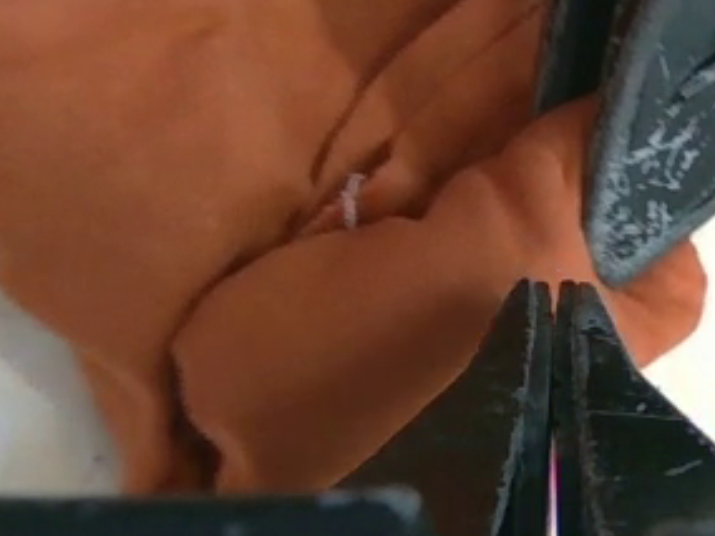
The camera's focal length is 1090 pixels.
> Less than 8 inches from the camera: is that where point (472, 441) is? Answer in JSON.
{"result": true}
> camera to point (537, 232) distance pls
I need it in inches. Answer in JSON.
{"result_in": 6.5}
> Camera distance of point (550, 217) in inches? Answer in JSON.
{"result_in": 6.5}
> depth from camera for point (190, 28)
I need it in inches. Answer in JSON.
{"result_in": 6.6}
> Point (449, 157) — depth in inches? Answer in JSON.
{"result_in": 7.1}
> Estimate the distance between the camera and point (328, 237). I need it in inches. Answer in JSON.
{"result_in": 6.5}
> Distance of point (46, 418) from the lens in inches? Answer in JSON.
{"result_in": 6.6}
